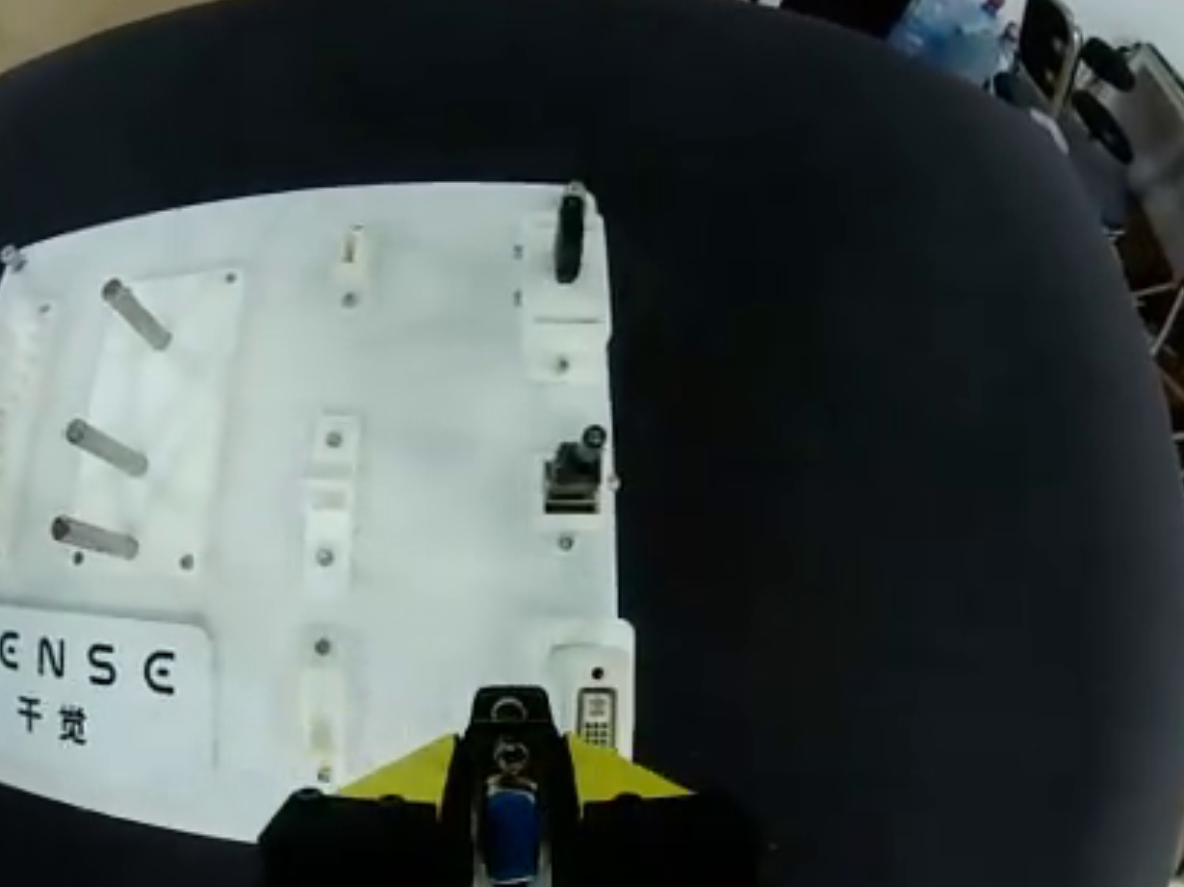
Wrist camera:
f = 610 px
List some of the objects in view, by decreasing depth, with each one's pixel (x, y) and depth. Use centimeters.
black connector: [573, 475], 17.8 cm
grey metal peg: [119, 299], 16.0 cm
grey metal peg: [82, 434], 14.7 cm

